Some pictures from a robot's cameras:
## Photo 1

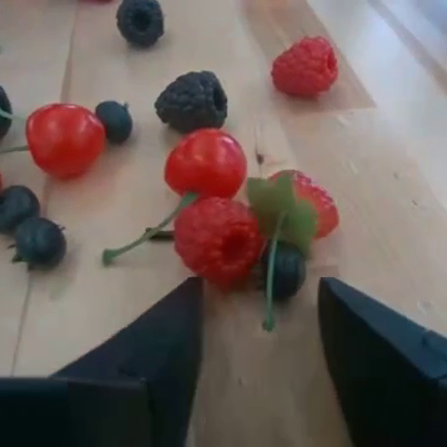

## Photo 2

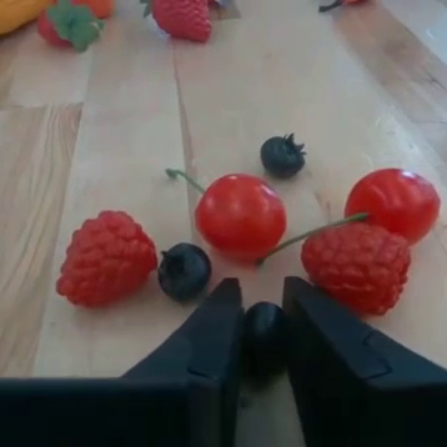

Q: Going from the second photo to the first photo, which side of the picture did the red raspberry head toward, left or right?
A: right
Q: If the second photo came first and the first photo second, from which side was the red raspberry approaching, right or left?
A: left
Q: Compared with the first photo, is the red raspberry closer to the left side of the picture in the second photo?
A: yes
